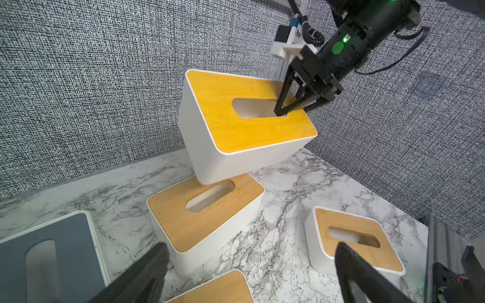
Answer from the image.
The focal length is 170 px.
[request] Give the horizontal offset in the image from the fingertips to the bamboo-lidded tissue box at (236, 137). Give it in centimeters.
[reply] Left: 1.4 centimeters
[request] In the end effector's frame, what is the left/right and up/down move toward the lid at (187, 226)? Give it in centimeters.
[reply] Left: 9.9 centimeters and down: 13.6 centimeters
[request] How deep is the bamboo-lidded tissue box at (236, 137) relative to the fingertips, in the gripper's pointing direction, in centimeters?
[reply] 13.1 centimeters
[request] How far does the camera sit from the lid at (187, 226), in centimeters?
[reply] 27.8 centimeters
